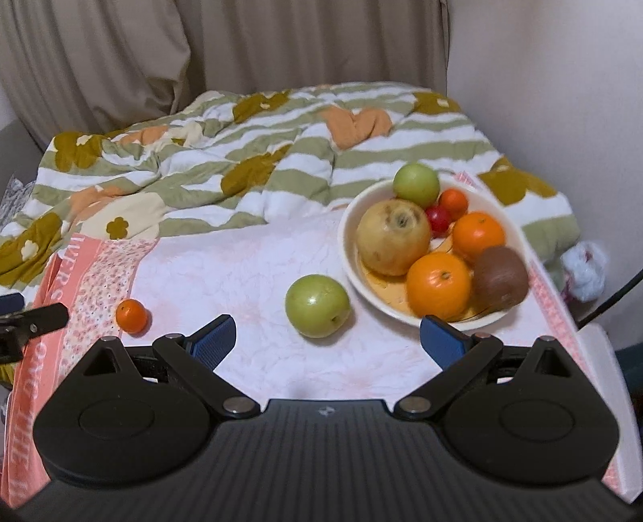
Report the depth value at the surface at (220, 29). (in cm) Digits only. 95.0
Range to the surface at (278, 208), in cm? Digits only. 59.7
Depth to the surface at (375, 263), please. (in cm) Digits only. 26.7
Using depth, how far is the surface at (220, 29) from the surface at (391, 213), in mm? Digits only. 1218
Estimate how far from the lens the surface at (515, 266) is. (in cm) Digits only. 21.1
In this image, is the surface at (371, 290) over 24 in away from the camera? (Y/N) N
